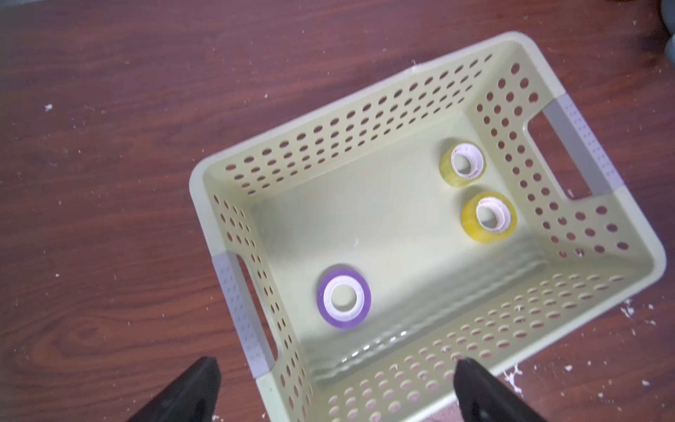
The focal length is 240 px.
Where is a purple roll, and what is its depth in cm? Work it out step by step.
Location: (343, 318)
Edges: (317, 298), (371, 298)
Size in pixels = 371 − 317 = 54 px
Physical size ≈ 5.3 cm
Distance from the camera = focal length × physical size ÷ size in pixels = 240 × 5.3 ÷ 54 = 23.6 cm
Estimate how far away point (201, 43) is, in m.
0.297
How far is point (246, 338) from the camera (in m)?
0.159
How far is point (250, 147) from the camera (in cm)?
18.2
